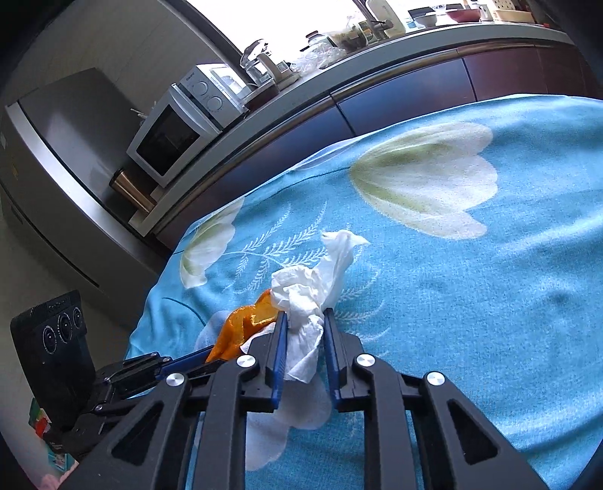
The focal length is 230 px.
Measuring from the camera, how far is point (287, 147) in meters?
0.481

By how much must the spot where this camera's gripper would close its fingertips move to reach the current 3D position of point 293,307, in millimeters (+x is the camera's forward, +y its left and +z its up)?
(-21, 6, 15)

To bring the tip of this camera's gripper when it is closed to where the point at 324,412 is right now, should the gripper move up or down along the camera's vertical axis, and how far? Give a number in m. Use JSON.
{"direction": "down", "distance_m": 0.039}

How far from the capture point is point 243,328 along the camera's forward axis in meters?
0.140

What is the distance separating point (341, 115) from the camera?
418 mm

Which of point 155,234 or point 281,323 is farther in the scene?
point 155,234

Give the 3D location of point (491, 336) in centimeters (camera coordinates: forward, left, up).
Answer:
(7.2, -8.2, -3.3)

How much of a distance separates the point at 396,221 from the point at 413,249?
2.7 centimetres

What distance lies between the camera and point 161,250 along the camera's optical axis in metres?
0.751

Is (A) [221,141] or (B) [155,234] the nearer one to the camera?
(A) [221,141]

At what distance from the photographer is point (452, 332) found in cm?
8.6

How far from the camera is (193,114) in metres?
0.534

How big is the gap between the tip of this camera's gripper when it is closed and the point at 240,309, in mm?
47

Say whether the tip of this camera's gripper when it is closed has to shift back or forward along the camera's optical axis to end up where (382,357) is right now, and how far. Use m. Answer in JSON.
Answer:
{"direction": "back", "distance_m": 0.029}

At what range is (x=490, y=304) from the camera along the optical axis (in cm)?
8.0

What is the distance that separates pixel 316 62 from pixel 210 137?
0.474m

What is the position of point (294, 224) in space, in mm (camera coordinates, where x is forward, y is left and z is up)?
(209, 8, 34)

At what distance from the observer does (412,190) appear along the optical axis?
0.484 feet

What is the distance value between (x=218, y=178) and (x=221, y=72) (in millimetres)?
441

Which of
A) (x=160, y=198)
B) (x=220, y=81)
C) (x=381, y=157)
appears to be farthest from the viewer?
(x=160, y=198)

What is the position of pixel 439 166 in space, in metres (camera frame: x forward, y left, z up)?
(0.140, -0.100, 0.070)

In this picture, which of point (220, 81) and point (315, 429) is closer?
point (315, 429)

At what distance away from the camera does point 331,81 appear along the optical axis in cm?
36.3

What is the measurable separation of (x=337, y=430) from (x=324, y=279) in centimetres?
7.7

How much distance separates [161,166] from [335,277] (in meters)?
0.881

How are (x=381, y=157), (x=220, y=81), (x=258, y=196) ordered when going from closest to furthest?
(x=381, y=157), (x=258, y=196), (x=220, y=81)
